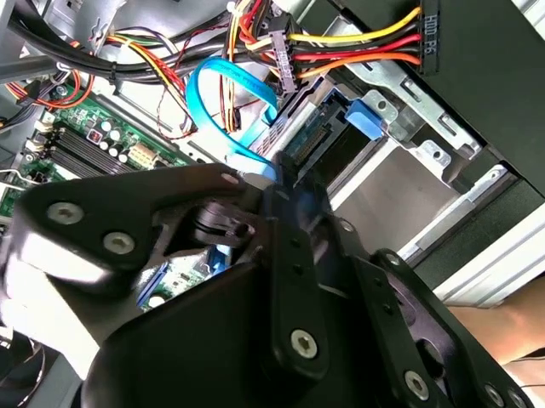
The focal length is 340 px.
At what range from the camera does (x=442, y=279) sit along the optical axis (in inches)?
6.56

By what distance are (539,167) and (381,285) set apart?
0.102 m

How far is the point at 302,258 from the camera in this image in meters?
0.089

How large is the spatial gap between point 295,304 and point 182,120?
0.253m

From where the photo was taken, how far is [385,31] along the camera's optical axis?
109 millimetres

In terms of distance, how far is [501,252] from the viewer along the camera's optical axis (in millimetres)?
374

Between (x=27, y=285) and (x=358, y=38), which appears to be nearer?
(x=27, y=285)

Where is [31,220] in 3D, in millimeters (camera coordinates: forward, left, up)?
(66, 47, -4)

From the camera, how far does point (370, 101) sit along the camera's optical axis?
0.467 feet

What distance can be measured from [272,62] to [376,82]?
4.1 centimetres

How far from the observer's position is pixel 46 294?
6.8 cm

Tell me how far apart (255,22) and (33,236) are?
0.110m

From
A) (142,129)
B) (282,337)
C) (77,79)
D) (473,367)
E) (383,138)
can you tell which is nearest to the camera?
(282,337)

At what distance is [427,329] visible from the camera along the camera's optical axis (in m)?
0.100

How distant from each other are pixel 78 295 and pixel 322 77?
13.5cm

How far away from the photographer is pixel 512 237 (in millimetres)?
366

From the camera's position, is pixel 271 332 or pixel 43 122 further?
pixel 43 122

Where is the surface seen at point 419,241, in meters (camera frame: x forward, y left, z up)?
(0.164, -0.072, -0.019)

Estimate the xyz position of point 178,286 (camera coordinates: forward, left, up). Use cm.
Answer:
(37.3, 10.3, -9.3)

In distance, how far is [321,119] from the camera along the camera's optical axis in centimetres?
15.4

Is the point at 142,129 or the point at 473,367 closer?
the point at 473,367

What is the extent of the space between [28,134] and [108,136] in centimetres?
7.8

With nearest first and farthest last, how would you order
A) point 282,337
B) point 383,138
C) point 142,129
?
point 282,337 < point 383,138 < point 142,129
